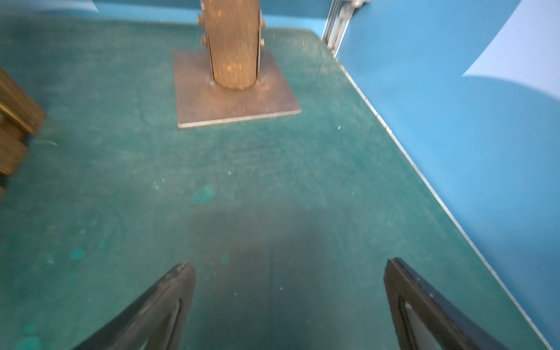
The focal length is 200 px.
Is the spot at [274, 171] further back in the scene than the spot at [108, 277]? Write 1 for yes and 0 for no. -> 1
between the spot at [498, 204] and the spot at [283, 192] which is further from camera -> the spot at [498, 204]
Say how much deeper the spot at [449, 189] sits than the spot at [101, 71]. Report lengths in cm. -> 4.2cm
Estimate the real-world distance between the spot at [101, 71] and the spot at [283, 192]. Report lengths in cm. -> 24.9cm
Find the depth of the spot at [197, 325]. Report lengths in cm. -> 12.4cm
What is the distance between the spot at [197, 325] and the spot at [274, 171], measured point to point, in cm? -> 12.4cm
